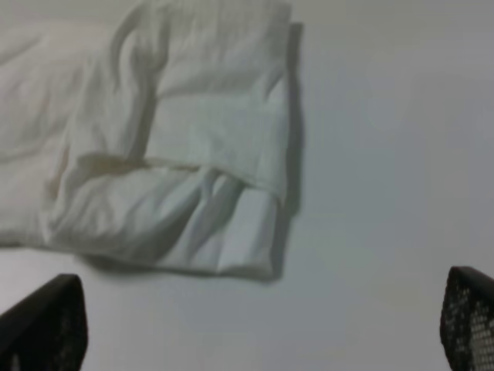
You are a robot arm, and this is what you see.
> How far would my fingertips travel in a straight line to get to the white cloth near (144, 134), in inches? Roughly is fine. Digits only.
11
